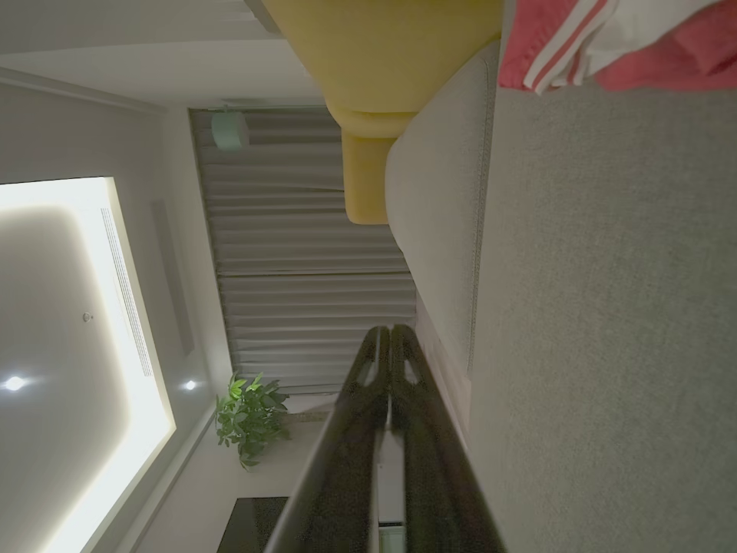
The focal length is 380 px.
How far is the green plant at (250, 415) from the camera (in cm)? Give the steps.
True span ≈ 70.2 cm
Endpoints: (249, 384), (254, 464)
Apparent span = √((254 - 249)² + (464 - 384)²) = 80 px
Depth = focal length · true span / apparent span = 380 · 70.2 / 80 = 333.4 cm
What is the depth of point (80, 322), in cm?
256.7
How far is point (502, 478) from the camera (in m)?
0.330
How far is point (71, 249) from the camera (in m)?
2.481
